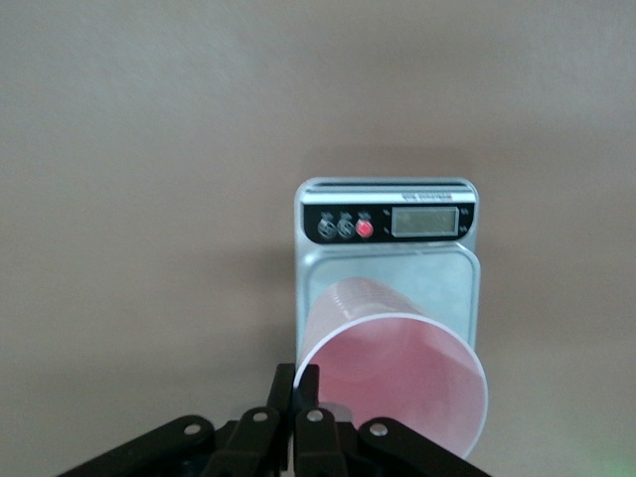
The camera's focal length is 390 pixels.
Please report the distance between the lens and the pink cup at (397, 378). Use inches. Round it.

8 in.

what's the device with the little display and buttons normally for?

It's a digital scale, used for weighing things.

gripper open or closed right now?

It looks closed or nearly so, with the fingers close together at the cup's rim.

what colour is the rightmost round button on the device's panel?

It's red.

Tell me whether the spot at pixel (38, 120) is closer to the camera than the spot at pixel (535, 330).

Yes.

